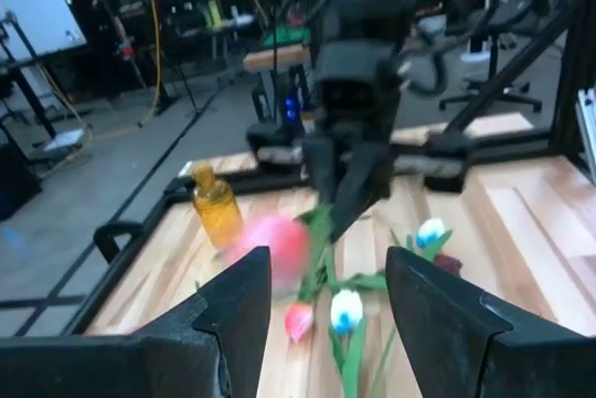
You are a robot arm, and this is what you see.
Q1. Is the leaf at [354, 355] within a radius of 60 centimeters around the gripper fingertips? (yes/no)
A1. yes

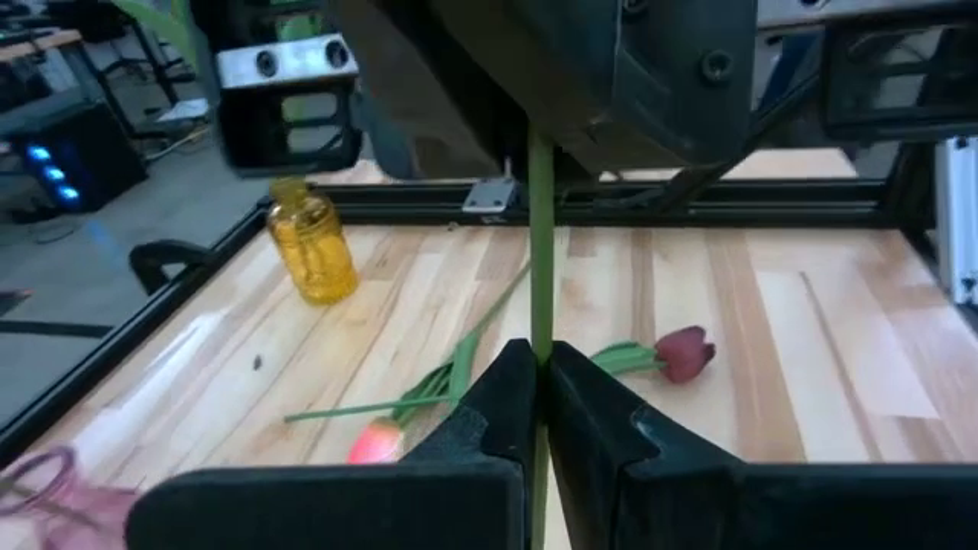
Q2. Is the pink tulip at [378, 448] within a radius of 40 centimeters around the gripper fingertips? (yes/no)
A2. yes

